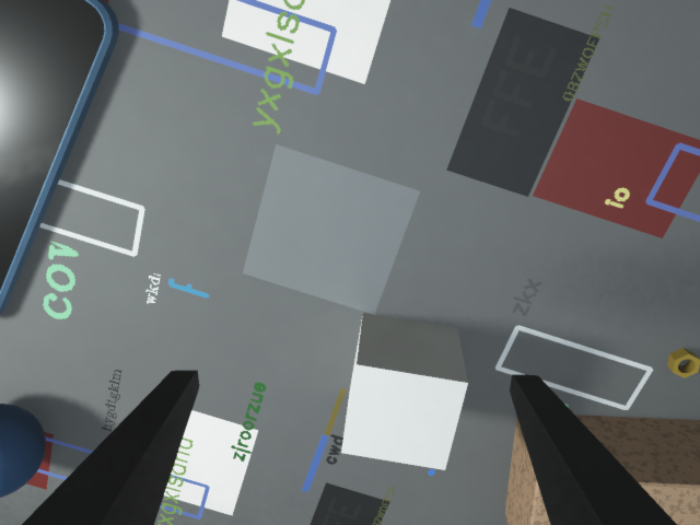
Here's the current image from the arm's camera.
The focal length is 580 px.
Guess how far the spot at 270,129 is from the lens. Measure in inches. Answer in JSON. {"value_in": 8.2}
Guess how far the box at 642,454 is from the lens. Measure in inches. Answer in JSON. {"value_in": 8.7}
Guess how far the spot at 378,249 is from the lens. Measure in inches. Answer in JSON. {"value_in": 8.7}
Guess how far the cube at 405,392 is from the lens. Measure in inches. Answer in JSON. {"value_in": 7.9}
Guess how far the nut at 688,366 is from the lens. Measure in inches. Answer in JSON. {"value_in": 9.0}
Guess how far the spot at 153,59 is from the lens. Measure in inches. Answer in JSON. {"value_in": 7.9}
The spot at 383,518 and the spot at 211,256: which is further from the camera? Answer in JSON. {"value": "spot at 383,518"}
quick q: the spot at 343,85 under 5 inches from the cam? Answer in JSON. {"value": false}
